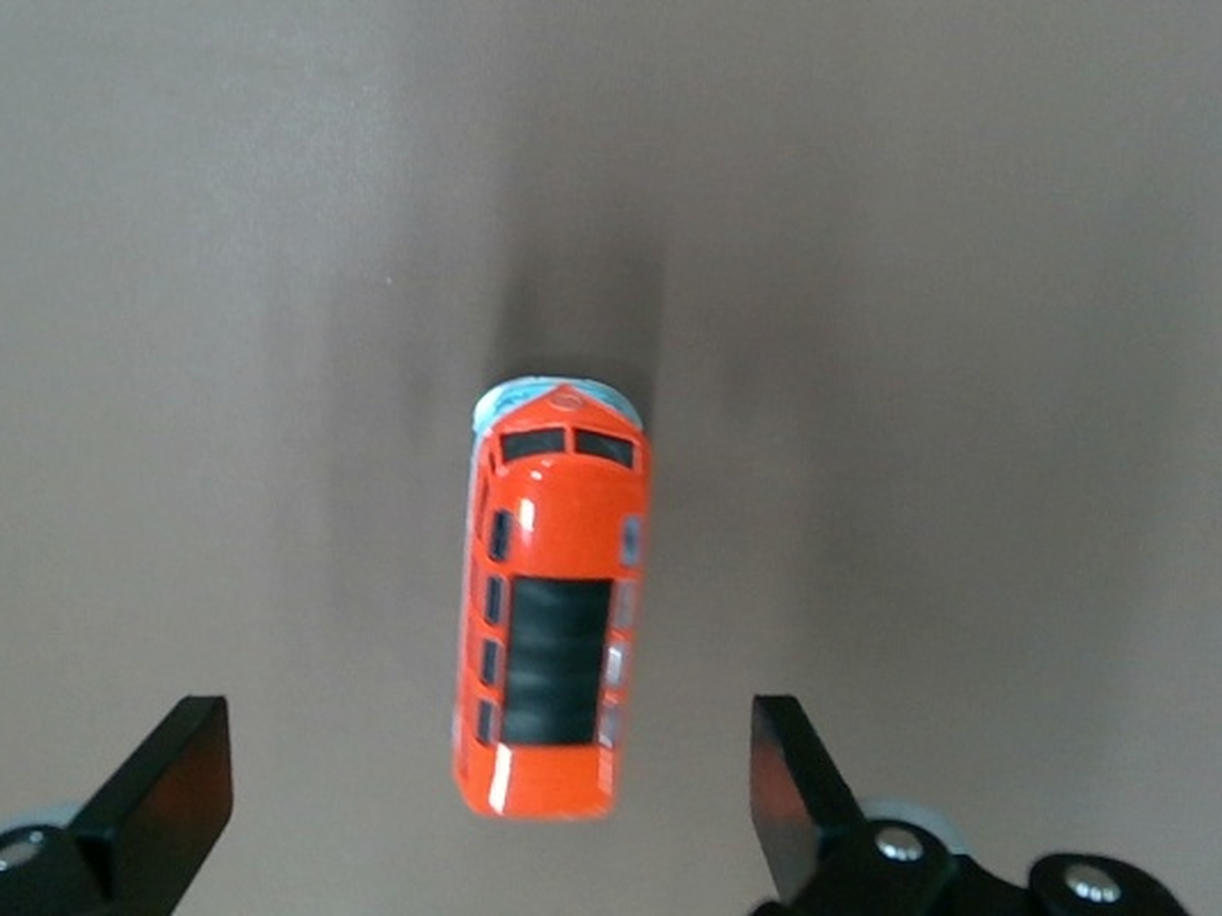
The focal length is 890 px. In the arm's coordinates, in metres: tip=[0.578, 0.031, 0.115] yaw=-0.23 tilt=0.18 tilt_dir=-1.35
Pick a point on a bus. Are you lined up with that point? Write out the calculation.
Bus: at (553, 608)
Going straight down, the gripper lands at: (487, 549)
Error right in the image ~ 0.017 m
Error up in the image ~ -0.015 m
Image right, in the arm's axes = (cos(yaw), sin(yaw)) = (cos(-0.23), sin(-0.23)) = (0.974, -0.228)
Image up, in the arm's axes = (-sin(yaw), cos(yaw)) = (0.228, 0.974)
Move = error right * image right + error up * image up = 0.017 * (0.974, -0.228) + (-0.015) * (0.228, 0.974) = (0.013, -0.018) m
New position = tip + move = (0.578, 0.031) + (0.013, -0.018) = (0.591, 0.013) m
Length of the move = sqrt(0.013**2 + (-0.018)**2) = 0.022 m
Lined up (within 0.02 m)? 0.022 >= 0.02, so no
